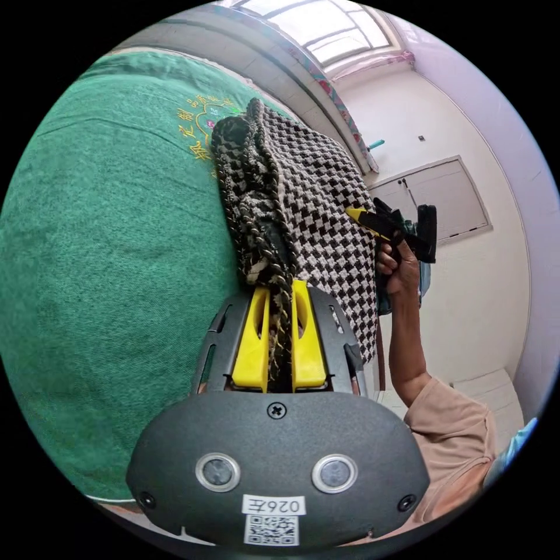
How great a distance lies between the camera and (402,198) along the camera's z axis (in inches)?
74.15

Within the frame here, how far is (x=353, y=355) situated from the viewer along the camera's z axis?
0.072 metres

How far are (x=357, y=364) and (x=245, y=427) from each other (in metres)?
0.056

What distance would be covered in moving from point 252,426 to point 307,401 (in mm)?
20

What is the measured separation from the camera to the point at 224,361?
6.8cm

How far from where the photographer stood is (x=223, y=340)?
0.251 ft

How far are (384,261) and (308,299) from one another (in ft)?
0.592

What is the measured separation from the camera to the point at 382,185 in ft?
6.579

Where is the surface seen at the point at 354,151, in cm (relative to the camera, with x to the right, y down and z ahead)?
(83.5, -155.0, 144.2)

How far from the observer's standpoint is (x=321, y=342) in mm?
78

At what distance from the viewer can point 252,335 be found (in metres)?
0.081

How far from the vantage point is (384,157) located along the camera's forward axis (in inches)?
72.97

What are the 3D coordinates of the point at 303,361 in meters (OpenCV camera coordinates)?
(0.009, 0.035, 0.069)

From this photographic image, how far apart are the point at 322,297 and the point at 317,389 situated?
5.8cm

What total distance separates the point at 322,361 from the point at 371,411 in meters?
0.032

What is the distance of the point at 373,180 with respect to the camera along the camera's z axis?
207.2 centimetres

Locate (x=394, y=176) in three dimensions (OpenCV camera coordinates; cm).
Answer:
(171.2, -166.2, 185.5)
